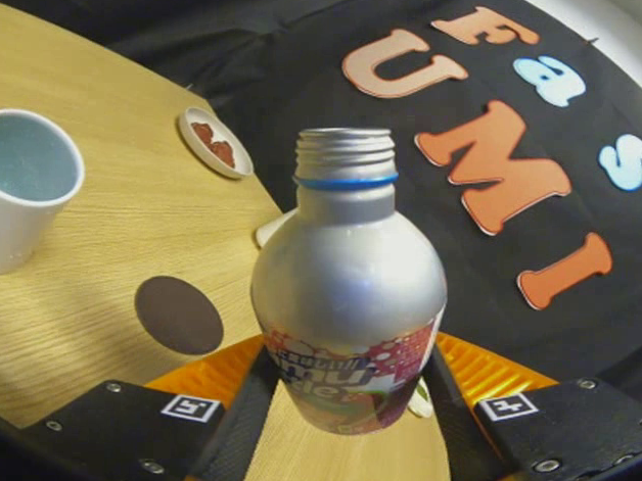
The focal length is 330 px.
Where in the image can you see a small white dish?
[215,142]

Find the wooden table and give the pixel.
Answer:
(108, 103)

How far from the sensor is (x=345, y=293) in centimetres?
8.9

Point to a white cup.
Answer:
(4, 190)

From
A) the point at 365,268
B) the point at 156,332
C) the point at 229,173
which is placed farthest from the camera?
the point at 229,173

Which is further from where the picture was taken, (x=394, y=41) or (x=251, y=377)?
(x=394, y=41)

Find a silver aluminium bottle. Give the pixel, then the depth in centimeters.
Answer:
[349, 287], 8.9 centimeters

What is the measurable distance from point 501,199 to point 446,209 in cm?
13.3

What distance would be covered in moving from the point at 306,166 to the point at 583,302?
32.43 inches

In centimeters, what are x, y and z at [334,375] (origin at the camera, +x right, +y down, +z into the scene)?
(0.4, 5.1, 10.2)

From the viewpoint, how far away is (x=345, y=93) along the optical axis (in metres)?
0.776

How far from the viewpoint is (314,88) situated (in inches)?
31.33

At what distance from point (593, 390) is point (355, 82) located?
87.8 cm

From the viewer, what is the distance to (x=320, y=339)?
9.3 cm

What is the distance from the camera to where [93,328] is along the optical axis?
185mm

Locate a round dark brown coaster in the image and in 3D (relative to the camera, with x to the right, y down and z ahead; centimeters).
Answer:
[178, 315], at (-13.2, 8.0, 28.3)

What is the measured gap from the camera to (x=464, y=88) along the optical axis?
69.7 cm

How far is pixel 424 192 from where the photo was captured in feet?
2.344

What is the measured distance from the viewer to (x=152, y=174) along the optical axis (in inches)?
14.62

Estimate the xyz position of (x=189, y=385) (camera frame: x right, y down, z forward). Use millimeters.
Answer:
(-46, 58, 99)

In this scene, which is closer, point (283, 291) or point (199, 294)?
point (283, 291)

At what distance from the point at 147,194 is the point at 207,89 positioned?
2.226 feet
